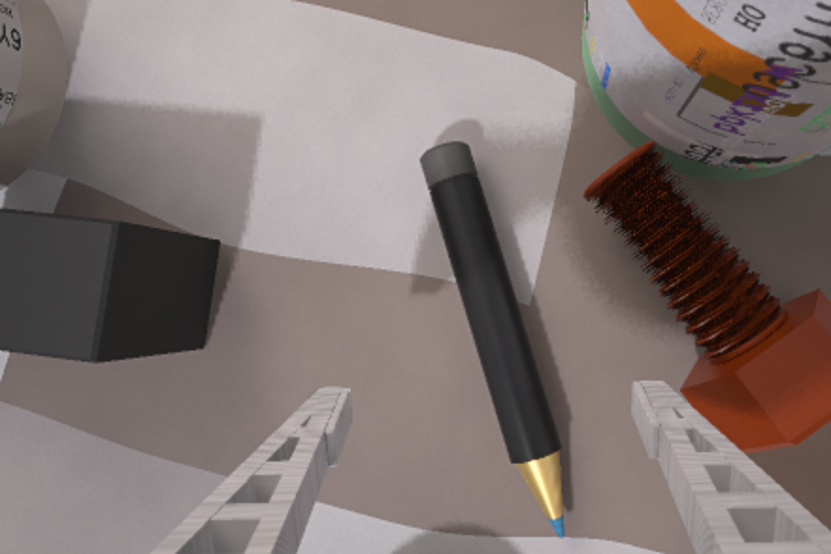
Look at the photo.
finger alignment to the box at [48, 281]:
Left 8.4 centimetres, up 2.2 centimetres
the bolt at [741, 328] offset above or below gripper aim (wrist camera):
Up 1.0 centimetres
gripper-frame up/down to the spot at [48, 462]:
Down 3.4 centimetres
